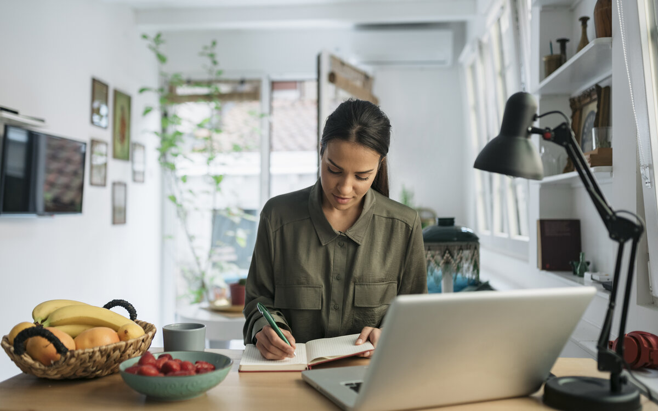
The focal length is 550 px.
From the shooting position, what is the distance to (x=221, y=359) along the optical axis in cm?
100

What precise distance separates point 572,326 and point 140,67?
4.53 m

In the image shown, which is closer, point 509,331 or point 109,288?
point 509,331

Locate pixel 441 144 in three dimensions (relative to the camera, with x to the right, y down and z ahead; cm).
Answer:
(102, -55, 496)

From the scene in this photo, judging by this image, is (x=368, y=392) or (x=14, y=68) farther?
(x=14, y=68)

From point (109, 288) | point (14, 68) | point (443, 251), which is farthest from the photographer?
point (109, 288)

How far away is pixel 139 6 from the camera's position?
4.53m

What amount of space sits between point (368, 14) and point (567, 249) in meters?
2.77

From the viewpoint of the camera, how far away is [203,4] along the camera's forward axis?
4.43 metres

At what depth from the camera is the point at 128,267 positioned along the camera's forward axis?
4430mm

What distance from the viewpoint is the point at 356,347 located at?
47.6 inches

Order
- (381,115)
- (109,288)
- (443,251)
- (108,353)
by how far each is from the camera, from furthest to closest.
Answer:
(109,288), (443,251), (381,115), (108,353)

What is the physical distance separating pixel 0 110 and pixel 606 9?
8.77 feet

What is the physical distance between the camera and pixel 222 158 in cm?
500

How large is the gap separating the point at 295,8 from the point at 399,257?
3.42m

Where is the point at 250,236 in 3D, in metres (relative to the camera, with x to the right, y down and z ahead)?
(-0.73, 0.29, 5.08)

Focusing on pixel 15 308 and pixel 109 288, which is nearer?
pixel 15 308

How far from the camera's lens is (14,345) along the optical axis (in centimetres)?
96

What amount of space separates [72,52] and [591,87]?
317 centimetres

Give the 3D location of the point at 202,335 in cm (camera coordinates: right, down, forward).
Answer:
(-26, 27, 114)

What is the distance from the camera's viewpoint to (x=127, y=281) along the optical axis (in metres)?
4.43

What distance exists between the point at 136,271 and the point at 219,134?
55.6 inches

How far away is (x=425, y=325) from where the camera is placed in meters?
0.76
